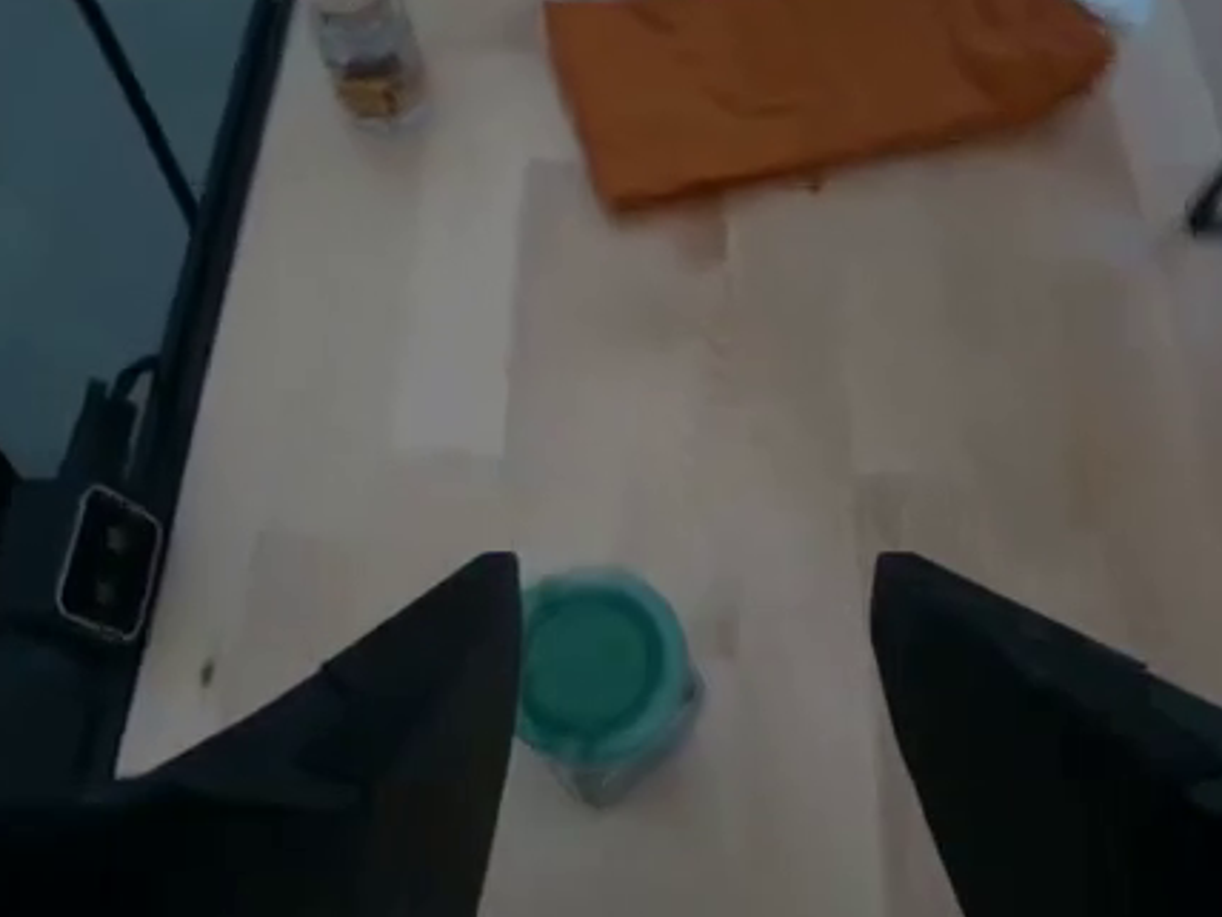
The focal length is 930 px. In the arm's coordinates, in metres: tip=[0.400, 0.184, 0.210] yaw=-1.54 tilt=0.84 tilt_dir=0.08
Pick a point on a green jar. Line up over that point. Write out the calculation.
Green jar: pixel (603, 669)
Going straight down, the gripper lands at: (673, 787)
Error right in the image ≈ -0.017 m
Error up in the image ≈ 0.013 m
Image right, in the arm's axes = (cos(yaw), sin(yaw)) = (cos(-1.54), sin(-1.54)) = (0.031, -1.000)
Image up, in the arm's axes = (-sin(yaw), cos(yaw)) = (1.000, 0.031)
Move = error right · image right + error up · image up = -0.017 · (0.031, -1.000) + 0.013 · (1.000, 0.031) = (0.012, 0.017) m
Goal = tip + move = (0.400, 0.184) + (0.012, 0.017) = (0.412, 0.201) m
Distance to move = √(0.012² + 0.017²) = 0.021 m
Already lined up (within 0.02 m)? 0.021 ≥ 0.02, so no
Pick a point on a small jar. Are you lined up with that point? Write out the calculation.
Small jar: pixel (369, 41)
Going straight down, the gripper lands at: (673, 787)
Error right in the image ≈ -0.118 m
Error up in the image ≈ 0.276 m
Image right, in the arm's axes = (cos(yaw), sin(yaw)) = (cos(-1.54), sin(-1.54)) = (0.031, -1.000)
Image up, in the arm's axes = (-sin(yaw), cos(yaw)) = (1.000, 0.031)
Move = error right · image right + error up · image up = -0.118 · (0.031, -1.000) + 0.276 · (1.000, 0.031) = (0.272, 0.127) m
Goal = tip + move = (0.400, 0.184) + (0.272, 0.127) = (0.672, 0.311) m
Distance to move = √(0.272² + 0.127²) = 0.300 m
Lined up (within 0.02 m)? 0.300 ≥ 0.02, so no
